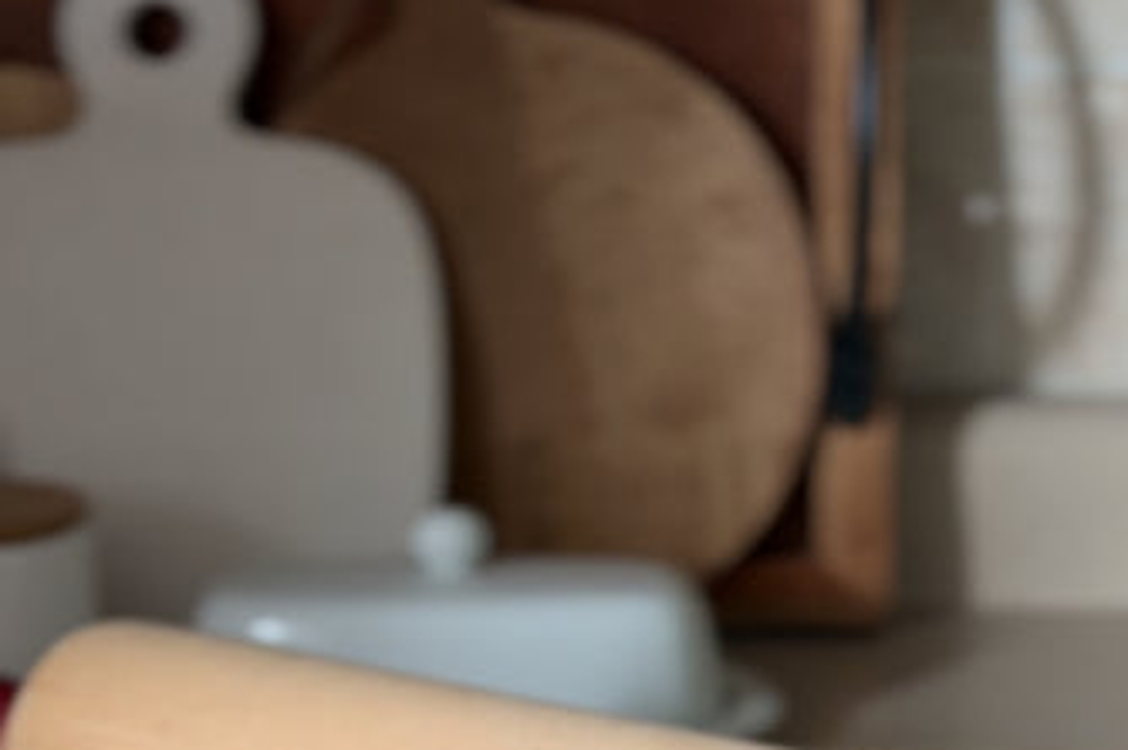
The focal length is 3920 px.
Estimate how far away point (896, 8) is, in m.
1.56
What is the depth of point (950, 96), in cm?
163.0
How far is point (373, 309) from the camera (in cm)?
153.6
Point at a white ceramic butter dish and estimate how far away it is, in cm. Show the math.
Location: (508, 630)
Edge pixels: (211, 589), (778, 697)
Size in pixels = √((778 − 211)² + (697 − 589)²) = 577 px
Real size ≈ 20.0 cm
Distance from the camera = focal length × real size ÷ size in pixels = 3920 × 20.0 ÷ 577 = 135.9 cm
